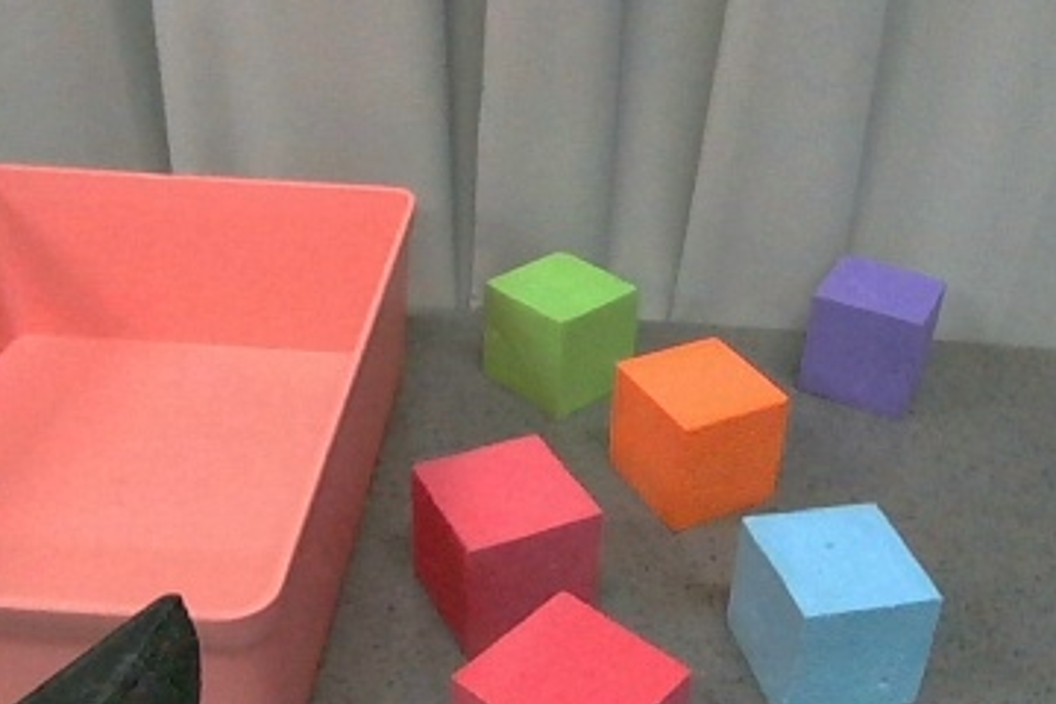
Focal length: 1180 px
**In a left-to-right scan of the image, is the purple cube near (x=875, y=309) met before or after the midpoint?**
after

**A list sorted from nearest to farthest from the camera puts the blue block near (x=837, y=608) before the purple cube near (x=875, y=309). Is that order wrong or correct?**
correct

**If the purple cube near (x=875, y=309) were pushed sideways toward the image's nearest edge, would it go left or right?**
right

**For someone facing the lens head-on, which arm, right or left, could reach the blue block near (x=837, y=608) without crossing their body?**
left

